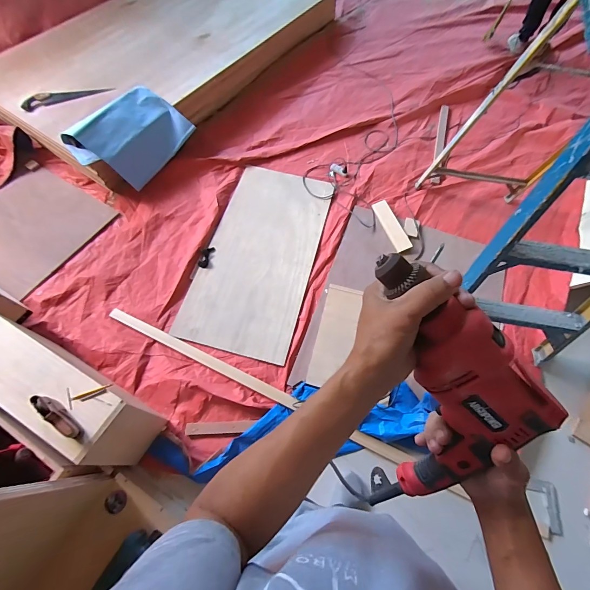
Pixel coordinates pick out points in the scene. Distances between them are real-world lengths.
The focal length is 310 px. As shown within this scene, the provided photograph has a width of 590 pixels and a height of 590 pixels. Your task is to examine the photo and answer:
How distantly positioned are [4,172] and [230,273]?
142.0 centimetres

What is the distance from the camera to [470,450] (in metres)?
0.328

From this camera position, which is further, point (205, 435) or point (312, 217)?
point (312, 217)

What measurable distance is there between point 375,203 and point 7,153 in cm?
206.1

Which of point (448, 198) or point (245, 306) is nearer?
point (245, 306)

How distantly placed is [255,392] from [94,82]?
2027 millimetres

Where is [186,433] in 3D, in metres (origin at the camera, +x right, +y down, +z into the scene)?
(-0.424, 0.537, 1.219)

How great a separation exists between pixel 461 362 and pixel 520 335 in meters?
1.467

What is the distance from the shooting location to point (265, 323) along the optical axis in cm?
144.2

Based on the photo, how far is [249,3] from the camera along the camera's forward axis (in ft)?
6.810

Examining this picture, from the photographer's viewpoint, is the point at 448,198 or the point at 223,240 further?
the point at 448,198

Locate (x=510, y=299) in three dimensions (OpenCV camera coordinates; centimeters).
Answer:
(108.8, 2.0, 158.3)

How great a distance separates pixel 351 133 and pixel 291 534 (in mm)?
2020

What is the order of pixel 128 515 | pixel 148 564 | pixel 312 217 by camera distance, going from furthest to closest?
pixel 312 217, pixel 128 515, pixel 148 564

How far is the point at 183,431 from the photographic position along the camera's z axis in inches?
48.29

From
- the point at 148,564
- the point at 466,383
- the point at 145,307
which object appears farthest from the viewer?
the point at 145,307

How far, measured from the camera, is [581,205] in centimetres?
178.3

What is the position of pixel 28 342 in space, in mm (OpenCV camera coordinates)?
(-852, 151, 1001)

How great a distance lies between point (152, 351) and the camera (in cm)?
136.0

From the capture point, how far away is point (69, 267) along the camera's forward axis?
150.0cm

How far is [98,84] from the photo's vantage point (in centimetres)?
185.7

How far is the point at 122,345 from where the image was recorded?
137.9 cm

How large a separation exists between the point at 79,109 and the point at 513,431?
2.339 m
